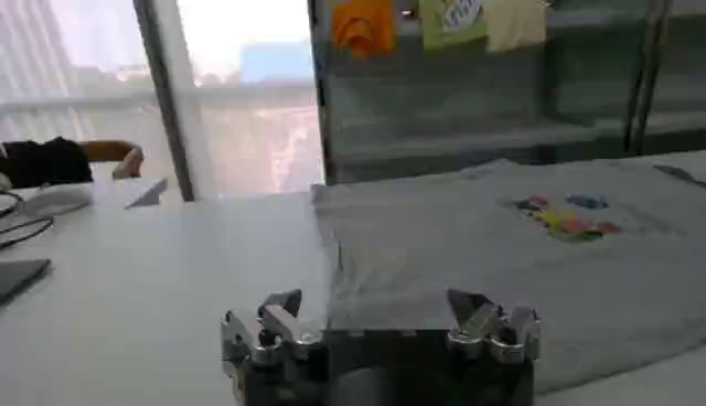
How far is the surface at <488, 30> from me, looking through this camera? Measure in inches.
42.2
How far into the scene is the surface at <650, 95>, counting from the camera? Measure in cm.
108.7
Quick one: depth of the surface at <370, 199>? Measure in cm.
56.5
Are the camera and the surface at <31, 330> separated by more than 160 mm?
Yes
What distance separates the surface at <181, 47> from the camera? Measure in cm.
158.4
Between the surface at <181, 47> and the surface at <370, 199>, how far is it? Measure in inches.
57.3
